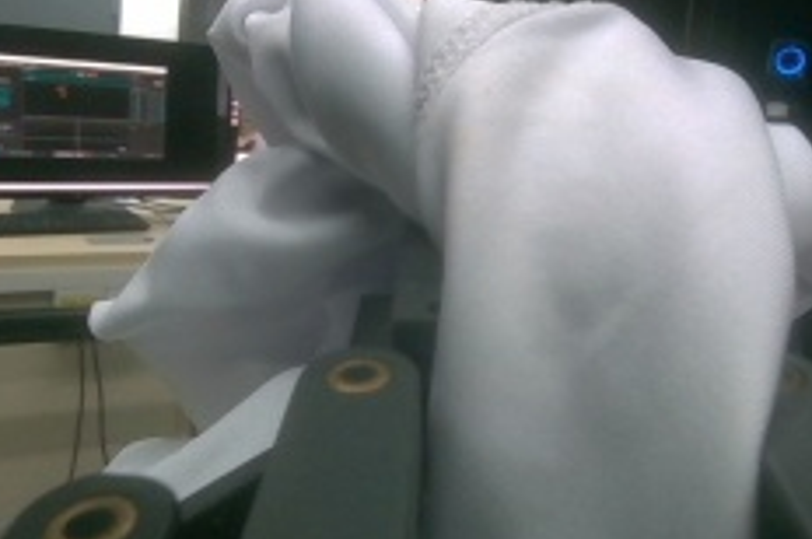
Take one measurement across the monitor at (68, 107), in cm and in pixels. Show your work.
Actual span ~ 35.0 cm
Edges: (66, 201), (71, 34)
Span in pixels = sqrt((71 - 66)**2 + (201 - 34)**2) = 167 px
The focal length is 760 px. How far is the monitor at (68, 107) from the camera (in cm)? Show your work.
Distance = focal length * actual span / span in pixels = 760 * 35.0 / 167 = 159.3 cm
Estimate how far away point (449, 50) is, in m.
0.09
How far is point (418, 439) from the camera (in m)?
0.07
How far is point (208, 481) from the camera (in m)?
0.07
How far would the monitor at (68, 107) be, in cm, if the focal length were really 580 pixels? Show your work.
Distance = focal length * actual span / span in pixels = 580 * 35.0 / 167 = 121.6 cm
